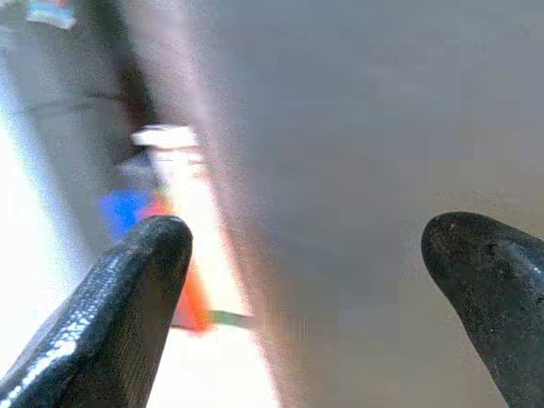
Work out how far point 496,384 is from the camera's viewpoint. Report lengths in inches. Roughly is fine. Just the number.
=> 3
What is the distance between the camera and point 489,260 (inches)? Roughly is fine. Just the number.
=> 3
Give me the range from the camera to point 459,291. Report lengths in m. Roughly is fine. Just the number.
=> 0.09
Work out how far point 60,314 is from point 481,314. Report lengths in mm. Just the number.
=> 81
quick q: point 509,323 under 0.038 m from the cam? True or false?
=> false
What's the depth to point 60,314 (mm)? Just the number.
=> 62
